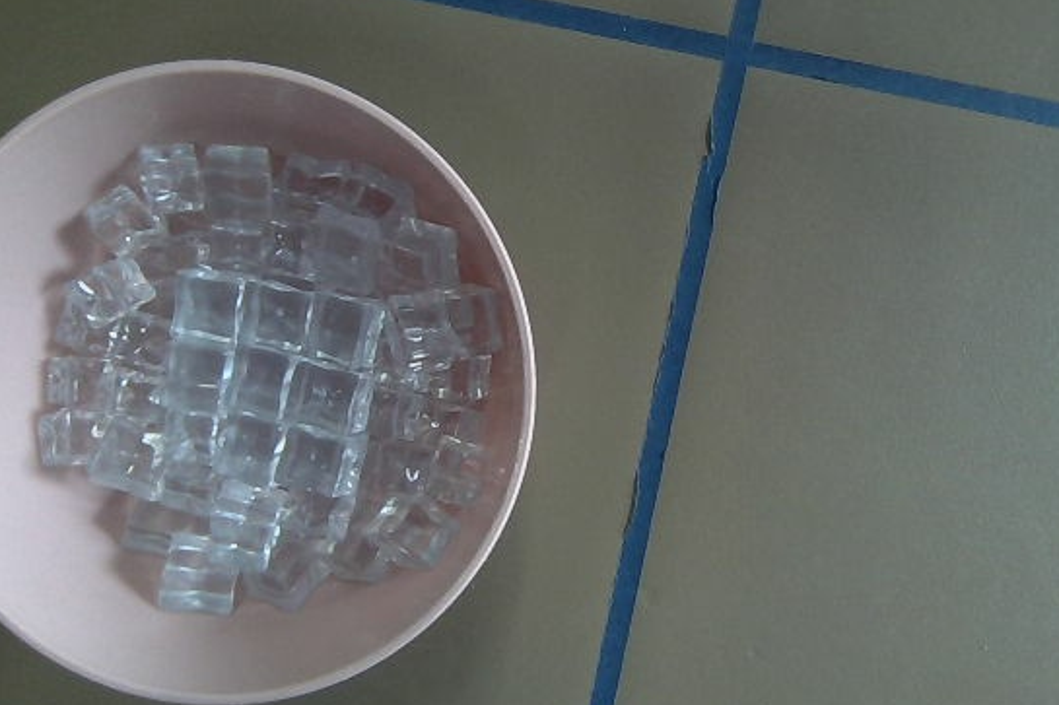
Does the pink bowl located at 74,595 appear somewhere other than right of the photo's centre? yes
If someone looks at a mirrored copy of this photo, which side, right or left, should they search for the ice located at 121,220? right
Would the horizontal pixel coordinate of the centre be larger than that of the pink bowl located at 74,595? yes
